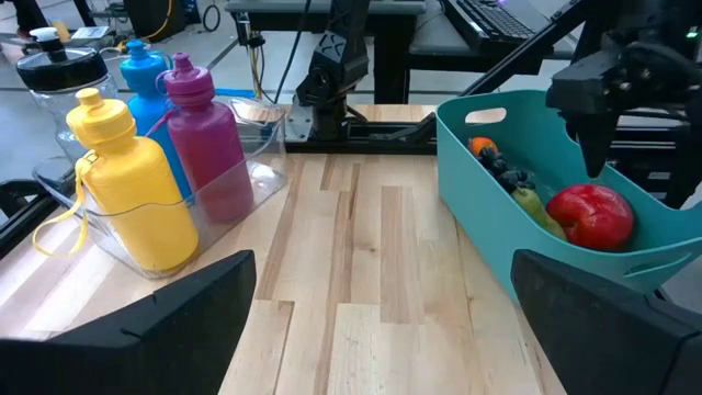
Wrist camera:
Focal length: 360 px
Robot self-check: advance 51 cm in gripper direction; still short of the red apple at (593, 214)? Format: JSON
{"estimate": false}
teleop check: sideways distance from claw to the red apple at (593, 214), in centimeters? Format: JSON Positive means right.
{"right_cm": 23.5}
